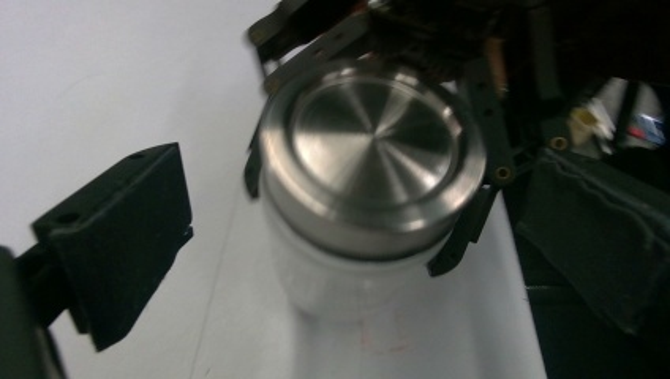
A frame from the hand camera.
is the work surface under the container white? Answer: Yes, it's white.
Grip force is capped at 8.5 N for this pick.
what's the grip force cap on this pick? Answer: The grip force cap is 8.5 N.
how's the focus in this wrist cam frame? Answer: It's soft and blurry, with no really crisp edges.
Is the spot at column 139, row 322 at a shallower depth than the lid at column 372, row 149? Answer: nope
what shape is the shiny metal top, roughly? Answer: Round, like a disc.
